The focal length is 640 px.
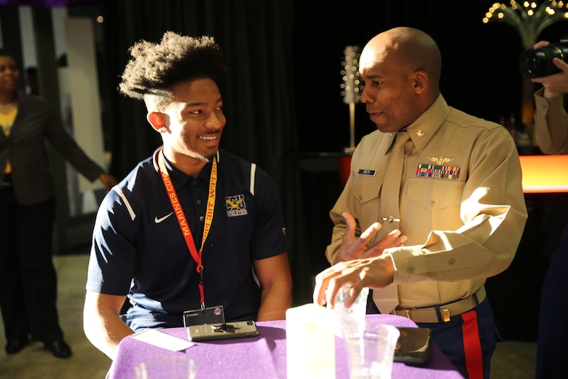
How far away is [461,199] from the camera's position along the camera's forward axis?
73.9 inches

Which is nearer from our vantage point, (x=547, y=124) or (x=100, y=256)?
(x=100, y=256)

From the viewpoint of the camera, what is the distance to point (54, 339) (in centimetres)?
370

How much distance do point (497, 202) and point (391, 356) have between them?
67 centimetres

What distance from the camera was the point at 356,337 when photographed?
1.34 meters

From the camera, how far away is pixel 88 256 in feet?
19.2

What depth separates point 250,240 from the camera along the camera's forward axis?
222cm

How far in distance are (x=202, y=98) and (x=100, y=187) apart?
171 inches

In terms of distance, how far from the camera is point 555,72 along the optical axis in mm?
2330

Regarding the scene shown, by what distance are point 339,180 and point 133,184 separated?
2252 mm

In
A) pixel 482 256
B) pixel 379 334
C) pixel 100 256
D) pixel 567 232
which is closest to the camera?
pixel 379 334

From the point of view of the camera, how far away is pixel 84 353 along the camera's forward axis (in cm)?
371

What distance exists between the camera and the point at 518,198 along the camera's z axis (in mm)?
1783

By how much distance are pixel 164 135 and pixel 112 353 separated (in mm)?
746

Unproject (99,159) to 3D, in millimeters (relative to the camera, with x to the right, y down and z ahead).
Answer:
(-1738, -285, 5988)

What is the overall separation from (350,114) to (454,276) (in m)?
2.67

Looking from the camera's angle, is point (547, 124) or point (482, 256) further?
point (547, 124)

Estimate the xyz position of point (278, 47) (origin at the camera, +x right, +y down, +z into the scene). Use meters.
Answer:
(-0.03, -0.91, 4.05)

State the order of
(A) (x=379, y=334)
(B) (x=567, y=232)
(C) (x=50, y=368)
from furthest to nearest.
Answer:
(C) (x=50, y=368)
(B) (x=567, y=232)
(A) (x=379, y=334)

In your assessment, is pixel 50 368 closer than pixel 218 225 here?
No

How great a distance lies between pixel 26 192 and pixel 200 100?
1910 millimetres

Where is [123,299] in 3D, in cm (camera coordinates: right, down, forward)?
(-51, 35, 203)

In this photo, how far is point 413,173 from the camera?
1983mm
